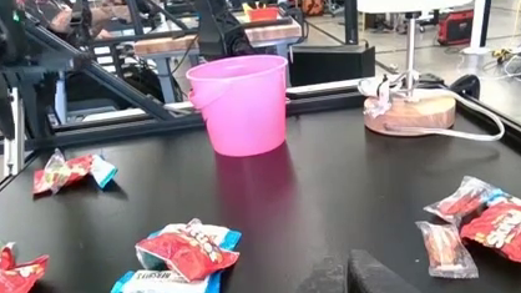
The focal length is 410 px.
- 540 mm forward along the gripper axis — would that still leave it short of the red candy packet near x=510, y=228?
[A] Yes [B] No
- B
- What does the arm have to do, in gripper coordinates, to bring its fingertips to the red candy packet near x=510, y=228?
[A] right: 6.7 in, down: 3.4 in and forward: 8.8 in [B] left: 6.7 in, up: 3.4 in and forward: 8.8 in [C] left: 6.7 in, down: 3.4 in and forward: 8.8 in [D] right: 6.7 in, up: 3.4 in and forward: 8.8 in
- A
